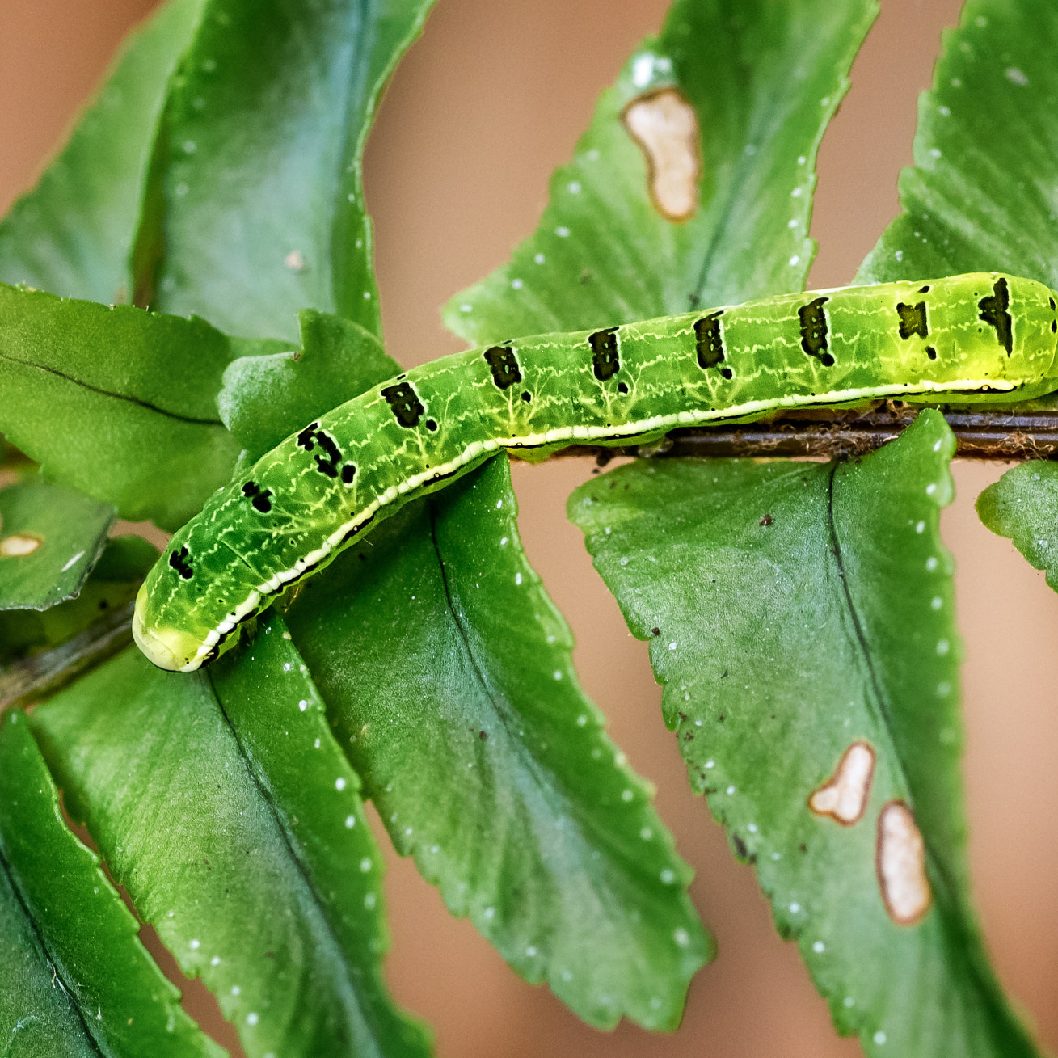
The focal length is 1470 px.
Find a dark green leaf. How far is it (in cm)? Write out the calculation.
Pixel: (498, 756)
Edge pixels: (379, 532), (652, 1024)
Apparent size = sqrt((652 - 379)**2 + (1024 - 532)**2) = 563 px
Real size ~ 2.2 cm
Distance = focal length * real size / apparent size = 1470 * 2.2 / 563 = 5.7 cm
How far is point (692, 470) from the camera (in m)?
0.06
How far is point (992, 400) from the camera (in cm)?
6.3
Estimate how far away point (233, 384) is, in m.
0.06
